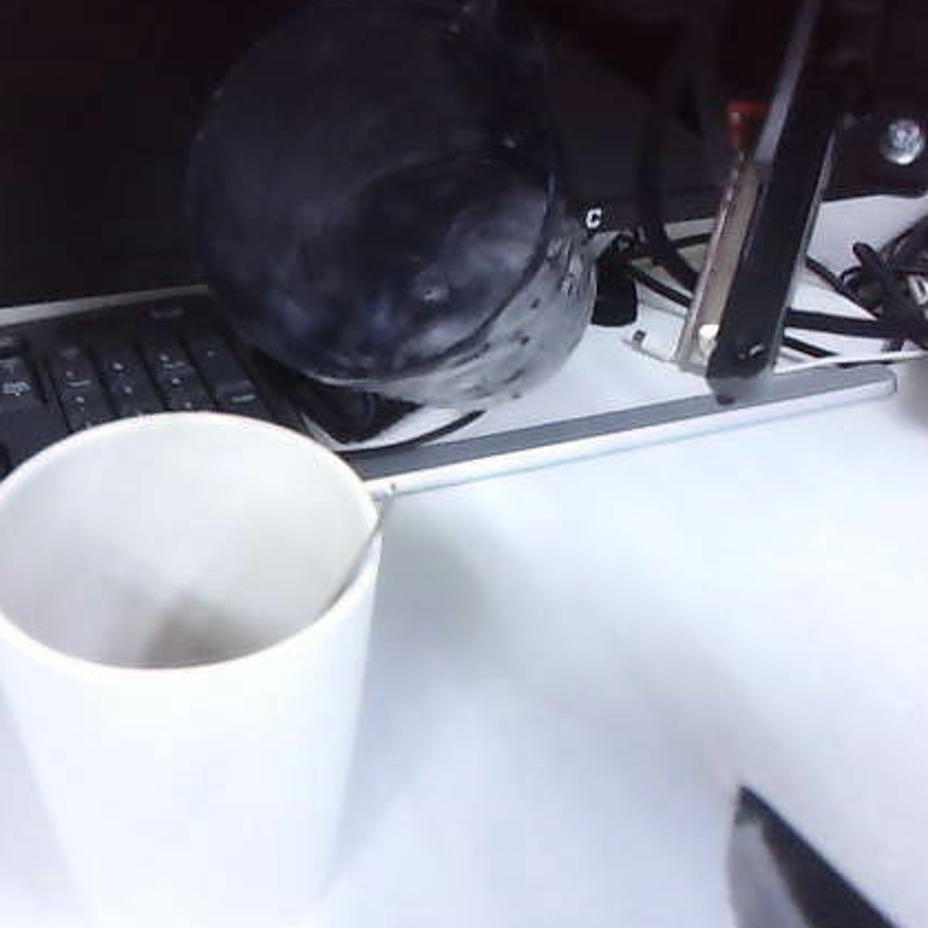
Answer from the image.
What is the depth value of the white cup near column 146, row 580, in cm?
26.1cm
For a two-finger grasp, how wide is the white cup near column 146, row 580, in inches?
3.3in
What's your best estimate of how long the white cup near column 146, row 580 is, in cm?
13.6cm
